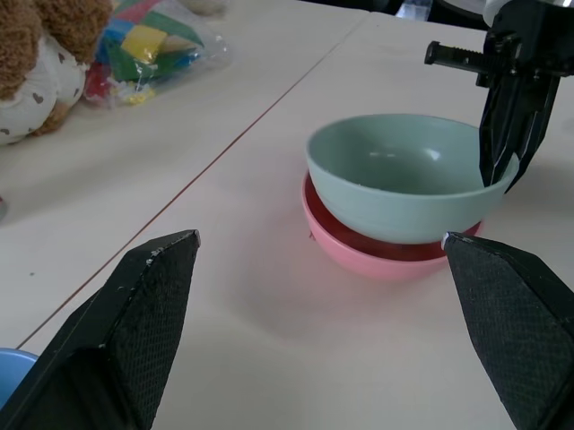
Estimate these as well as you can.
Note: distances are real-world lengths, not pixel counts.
> What is the distance between the spot at pixel (258, 331) and the spot at pixel (286, 99), measured point to point? Reply in plain English.
From the spot at pixel (258, 331) to the spot at pixel (286, 99) it is 300 mm.
> Which has the larger depth value, the spot at pixel (286, 99) or the spot at pixel (127, 405)? Reply in plain English.
Between the spot at pixel (286, 99) and the spot at pixel (127, 405), the greater distance from the camera belongs to the spot at pixel (286, 99).
> Is the spot at pixel (326, 78) nearer than 250 mm to the camera or not? (Y/N)
N
